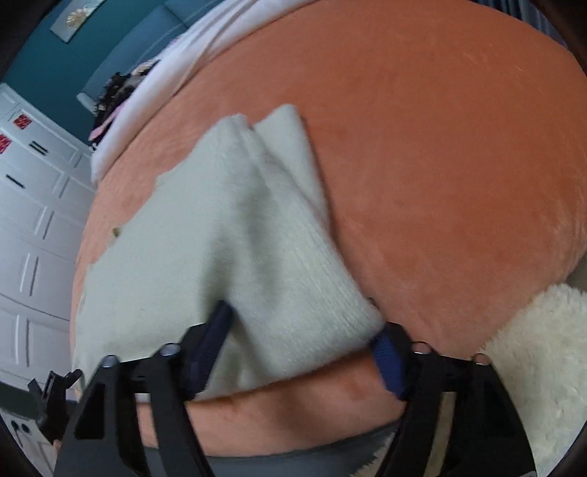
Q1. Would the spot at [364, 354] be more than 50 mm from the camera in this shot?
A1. Yes

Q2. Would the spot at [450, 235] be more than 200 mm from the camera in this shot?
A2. No

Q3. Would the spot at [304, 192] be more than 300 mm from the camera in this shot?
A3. No

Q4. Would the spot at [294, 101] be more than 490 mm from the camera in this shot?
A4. No

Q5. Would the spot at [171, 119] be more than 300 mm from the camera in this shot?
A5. Yes

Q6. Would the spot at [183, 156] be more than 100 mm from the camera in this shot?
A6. Yes

